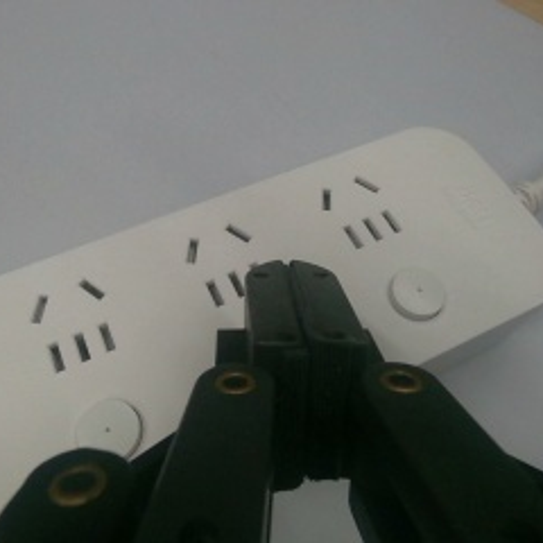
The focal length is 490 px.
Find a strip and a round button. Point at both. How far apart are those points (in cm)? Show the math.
Strip: pixel (127, 340), depth ≈ 12.2 cm
Round button: pixel (415, 292), depth ≈ 12.9 cm
Offset across the image ≈ 7.5 cm
Depth offset = 12.9 - 12.2 = 0.7 cm
Distance = √(offset across the image² + depth offset²) = √(7.5² + 0.7²) = 7.5 cm
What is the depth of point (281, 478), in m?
0.078
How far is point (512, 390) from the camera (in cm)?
15.3
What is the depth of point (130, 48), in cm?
22.1
